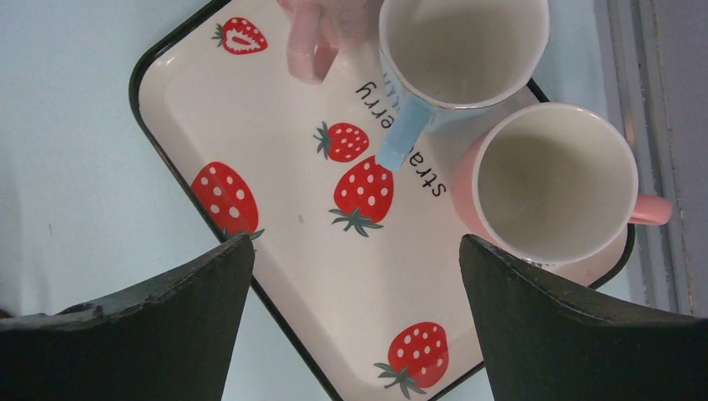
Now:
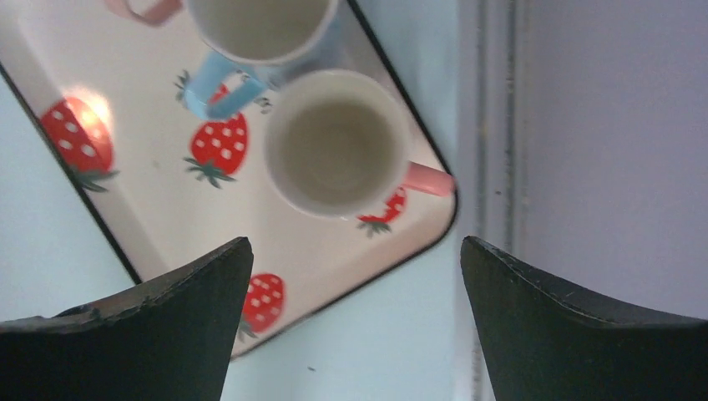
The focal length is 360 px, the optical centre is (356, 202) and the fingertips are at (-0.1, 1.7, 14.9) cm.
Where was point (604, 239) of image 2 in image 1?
out of view
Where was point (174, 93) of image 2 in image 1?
[316, 145]
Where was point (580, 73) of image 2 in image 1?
out of view
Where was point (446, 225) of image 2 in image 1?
[615, 265]
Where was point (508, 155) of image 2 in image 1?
[654, 168]
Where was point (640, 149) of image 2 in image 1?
out of view
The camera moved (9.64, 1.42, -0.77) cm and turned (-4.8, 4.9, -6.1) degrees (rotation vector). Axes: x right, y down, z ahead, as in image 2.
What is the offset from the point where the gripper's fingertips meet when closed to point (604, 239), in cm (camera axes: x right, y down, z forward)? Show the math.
Match in image 1: out of view, so can't triangulate
Estimated depth ~ 24.3 cm
Right of the camera ~ 16.9 cm
Down from the camera ~ 2.5 cm
From the fingertips = (right, down, depth) - fingertips = (16.9, 2.5, 24.3) - (-0.1, 1.7, 14.9) = (17.0, 0.8, 9.4) cm
Between the fingers? no
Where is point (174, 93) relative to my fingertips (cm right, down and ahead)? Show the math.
Match in image 1: (316, 145)
Lens distortion: small
Without the rotation = (316, 145) rotated by (4.8, -4.9, 6.1) degrees = (292, 107)
Disparity in x = 292 - 174 = 118 px
Pixels from centre = 292 - 356 = -64 px
Depth = (focal length * move right - pixels from centre * move ahead) / disparity = (360 * 9.64 - (-64) * (-0.77)) / 118 = (3470.4 - 49.28) / 118 = 3421.12 / 118 = 29.0 cm
Right of the camera = (x - centre x) * depth / focal length = (174 - 356) * 29.0 / 360 = -14.7 cm
Down from the camera = (y - centre y) * depth / focal length = (93 - 202) * 29.0 / 360 = -8.8 cm
From the fingertips = (right, down, depth) - fingertips = (-14.7, -8.8, 29.0) - (-0.1, 1.7, 14.9) = (-14.6, -10.5, 14.1) cm
Between the fingers? no
